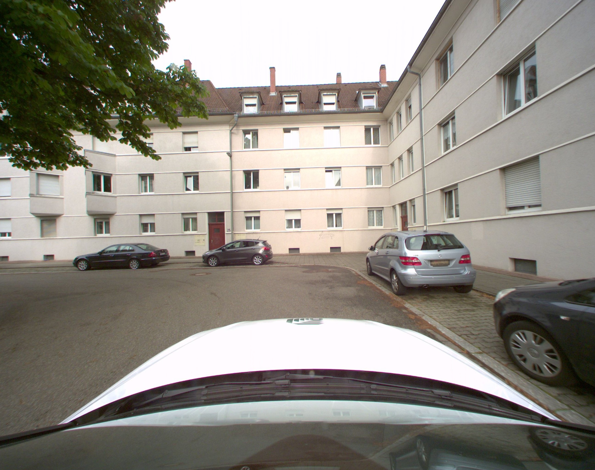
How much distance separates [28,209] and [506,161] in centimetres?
2859

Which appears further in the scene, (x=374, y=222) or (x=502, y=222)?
(x=374, y=222)

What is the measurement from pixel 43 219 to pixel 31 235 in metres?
1.50

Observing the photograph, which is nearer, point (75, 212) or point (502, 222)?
point (502, 222)

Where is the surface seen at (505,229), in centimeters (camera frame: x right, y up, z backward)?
(638, 14, -699)

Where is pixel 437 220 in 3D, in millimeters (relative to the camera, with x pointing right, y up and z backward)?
(6408, 596, -10506)

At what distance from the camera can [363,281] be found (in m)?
7.33

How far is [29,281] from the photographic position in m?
9.28

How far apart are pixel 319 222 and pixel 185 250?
398 inches

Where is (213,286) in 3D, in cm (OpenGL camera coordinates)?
(-272, -162, -690)

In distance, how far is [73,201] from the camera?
16637mm

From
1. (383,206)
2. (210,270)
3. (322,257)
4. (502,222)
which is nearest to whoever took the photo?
(502,222)

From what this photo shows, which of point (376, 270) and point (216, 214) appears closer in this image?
point (376, 270)

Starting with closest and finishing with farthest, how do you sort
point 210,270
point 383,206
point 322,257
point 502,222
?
point 502,222
point 210,270
point 322,257
point 383,206

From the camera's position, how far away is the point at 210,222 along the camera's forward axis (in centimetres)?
1715

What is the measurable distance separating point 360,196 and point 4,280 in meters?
19.2

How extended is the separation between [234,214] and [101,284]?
9321 millimetres

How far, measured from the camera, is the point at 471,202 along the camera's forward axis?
8.35 m

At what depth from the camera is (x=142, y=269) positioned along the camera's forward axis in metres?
12.3

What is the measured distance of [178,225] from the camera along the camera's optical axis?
1648 centimetres

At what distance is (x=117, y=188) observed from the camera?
1660cm

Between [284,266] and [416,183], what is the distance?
336 inches

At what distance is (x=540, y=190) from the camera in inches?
232
